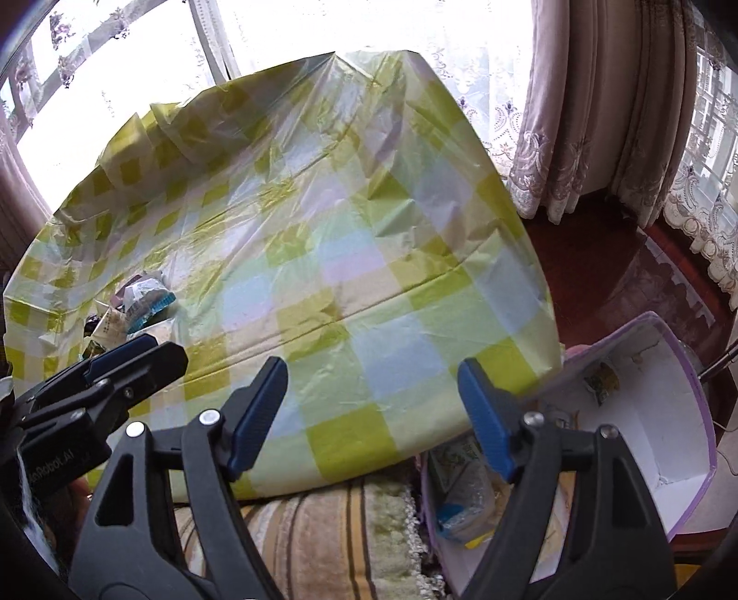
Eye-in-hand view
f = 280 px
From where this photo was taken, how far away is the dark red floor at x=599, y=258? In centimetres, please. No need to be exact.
about 98 cm
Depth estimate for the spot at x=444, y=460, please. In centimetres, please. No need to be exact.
about 25 cm
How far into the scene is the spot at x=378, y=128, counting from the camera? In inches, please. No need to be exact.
about 12 in
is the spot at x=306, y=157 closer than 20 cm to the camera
no
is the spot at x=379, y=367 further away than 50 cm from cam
no
